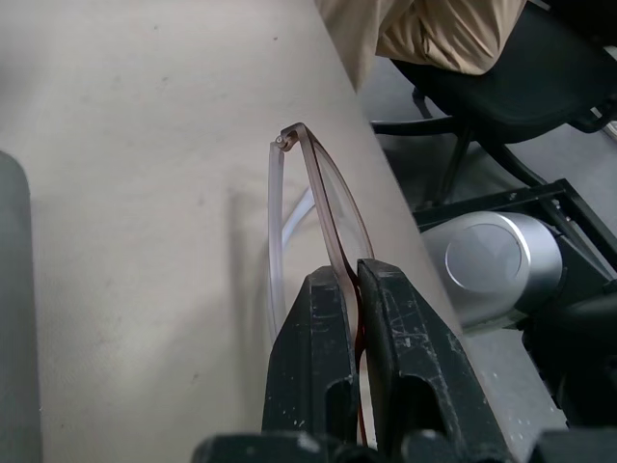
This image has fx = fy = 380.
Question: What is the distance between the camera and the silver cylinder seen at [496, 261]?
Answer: It's roughly 0.305m from the lens.

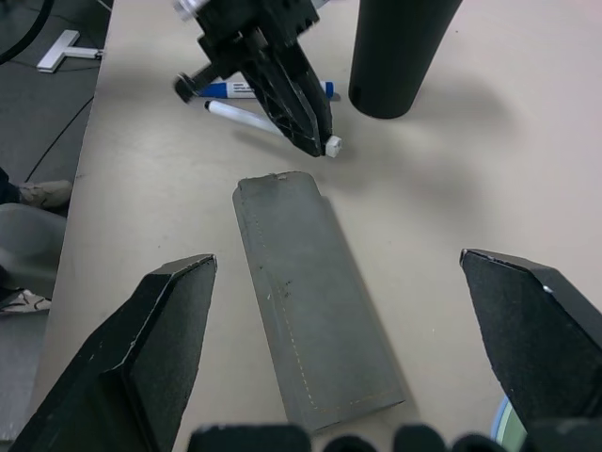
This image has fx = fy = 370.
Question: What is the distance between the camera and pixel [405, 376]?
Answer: It's roughly 0.215m from the lens.

